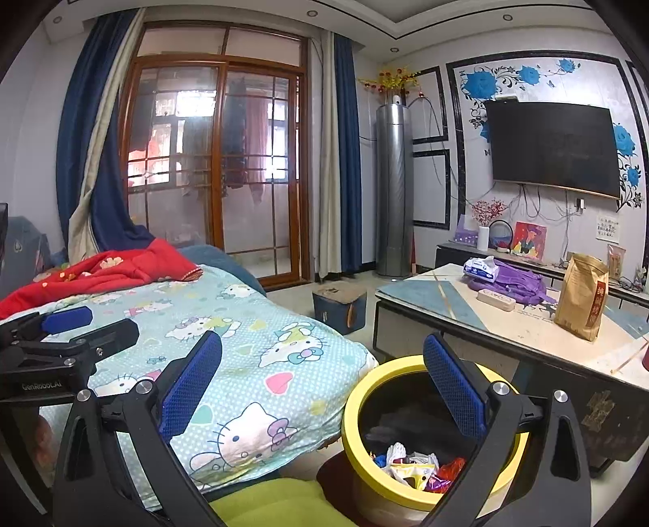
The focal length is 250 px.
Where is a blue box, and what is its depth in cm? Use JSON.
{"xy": [339, 303], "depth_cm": 137.5}
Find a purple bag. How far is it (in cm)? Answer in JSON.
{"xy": [523, 286], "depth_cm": 77.6}
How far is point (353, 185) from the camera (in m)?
2.21
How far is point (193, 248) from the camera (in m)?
1.53
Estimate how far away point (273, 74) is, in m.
1.87
